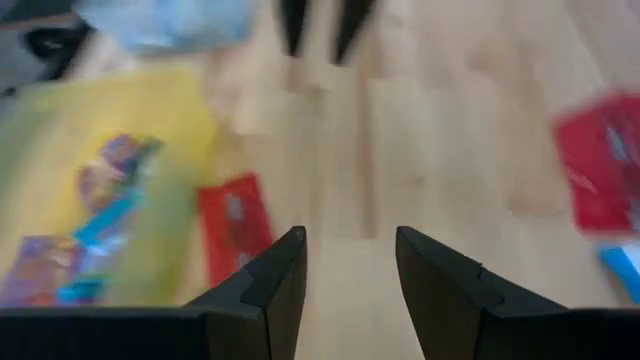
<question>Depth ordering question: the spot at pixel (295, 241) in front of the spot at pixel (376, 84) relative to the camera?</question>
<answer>Yep.</answer>
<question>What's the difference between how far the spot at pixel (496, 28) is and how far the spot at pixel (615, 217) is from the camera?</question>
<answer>10.3 centimetres.</answer>
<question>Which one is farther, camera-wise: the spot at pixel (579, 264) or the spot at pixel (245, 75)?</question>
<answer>The spot at pixel (245, 75).</answer>
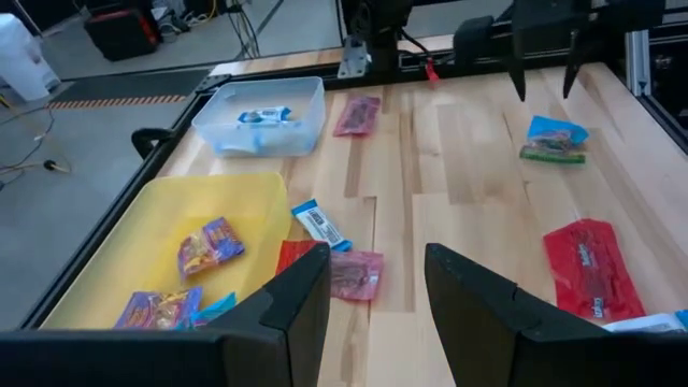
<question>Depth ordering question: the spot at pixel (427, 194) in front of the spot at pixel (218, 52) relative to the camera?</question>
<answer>Yep.</answer>
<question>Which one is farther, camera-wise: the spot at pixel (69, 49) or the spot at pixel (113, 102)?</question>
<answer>The spot at pixel (69, 49).</answer>
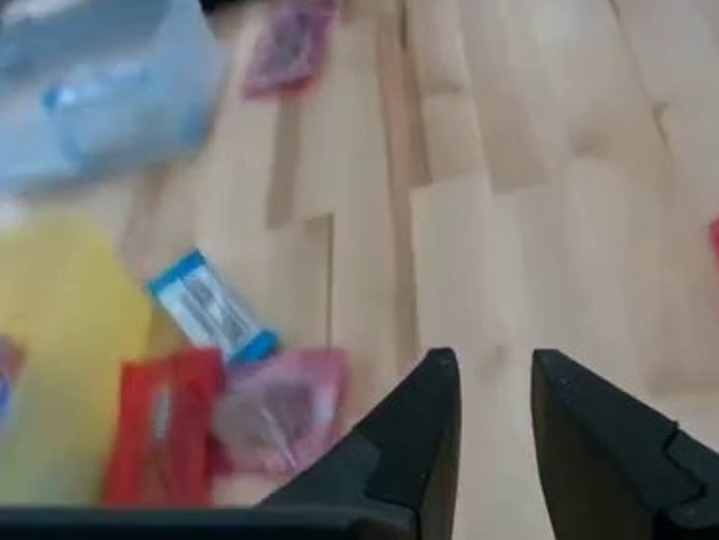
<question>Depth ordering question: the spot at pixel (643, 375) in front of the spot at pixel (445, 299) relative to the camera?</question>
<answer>Yep.</answer>
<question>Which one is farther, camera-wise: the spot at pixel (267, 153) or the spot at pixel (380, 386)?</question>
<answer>The spot at pixel (267, 153).</answer>
